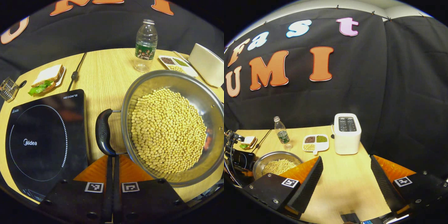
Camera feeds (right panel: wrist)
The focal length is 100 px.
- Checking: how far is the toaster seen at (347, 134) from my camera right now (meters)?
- The depth is 0.408 meters.
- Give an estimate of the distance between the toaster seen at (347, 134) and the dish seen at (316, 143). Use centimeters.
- Looks like 24.1 centimeters.
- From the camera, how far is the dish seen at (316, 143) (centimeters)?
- About 53.9 centimeters.
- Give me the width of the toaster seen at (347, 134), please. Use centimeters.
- Around 11.7 centimeters, I'd say.
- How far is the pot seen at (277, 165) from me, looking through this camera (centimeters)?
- 31.8 centimeters.
